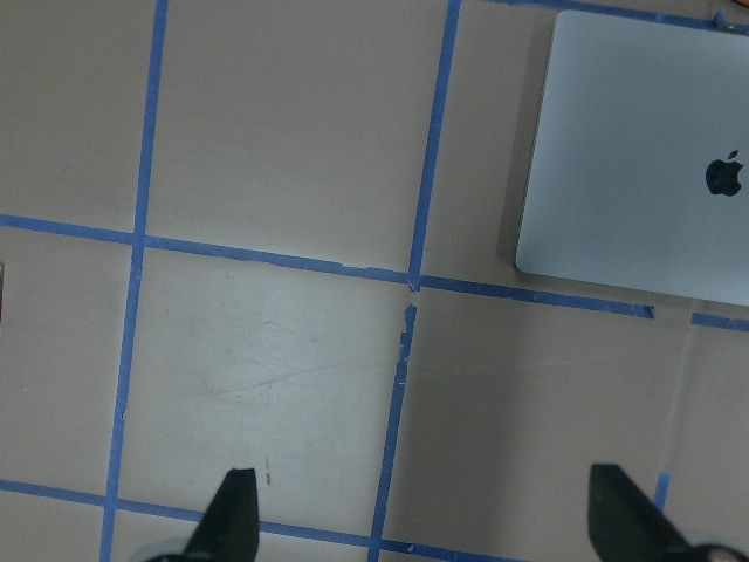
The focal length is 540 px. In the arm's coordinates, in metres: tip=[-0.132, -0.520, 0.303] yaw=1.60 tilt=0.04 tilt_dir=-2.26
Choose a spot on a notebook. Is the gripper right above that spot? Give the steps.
Notebook: at (645, 151)
Spot straight below the gripper: (402, 321)
Error right in the image ~ 0.196 m
Error up in the image ~ 0.138 m
Image right, in the arm's axes = (cos(yaw), sin(yaw)) = (cos(1.60), sin(1.60)) = (-0.029, 1.000)
Image up, in the arm's axes = (-sin(yaw), cos(yaw)) = (-1.000, -0.029)
Move = error right * image right + error up * image up = 0.196 * (-0.029, 1.000) + 0.138 * (-1.000, -0.029) = (-0.144, 0.192) m
Goal = tip + move = (-0.132, -0.520) + (-0.144, 0.192) = (-0.276, -0.328) m
Length of the move = sqrt((-0.144)**2 + 0.192**2) = 0.240 m
Lined up (within 0.02 m)? 0.240 >= 0.02, so no
